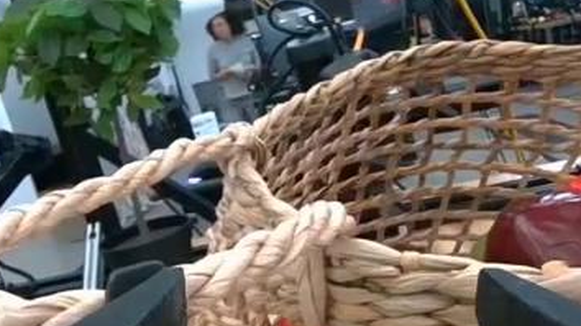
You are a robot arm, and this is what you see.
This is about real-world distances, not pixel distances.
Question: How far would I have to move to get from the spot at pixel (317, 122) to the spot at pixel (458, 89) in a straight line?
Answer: 4.5 inches

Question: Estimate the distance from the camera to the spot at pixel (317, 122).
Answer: 13.1 inches

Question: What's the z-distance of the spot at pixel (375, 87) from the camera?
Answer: 14.5 inches

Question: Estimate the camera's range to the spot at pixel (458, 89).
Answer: 14.9 inches

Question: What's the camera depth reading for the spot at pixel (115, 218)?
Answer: 30.4 inches

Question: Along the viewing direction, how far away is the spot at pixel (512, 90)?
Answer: 14.3 inches

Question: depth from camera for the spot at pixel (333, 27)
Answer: 24.9 inches

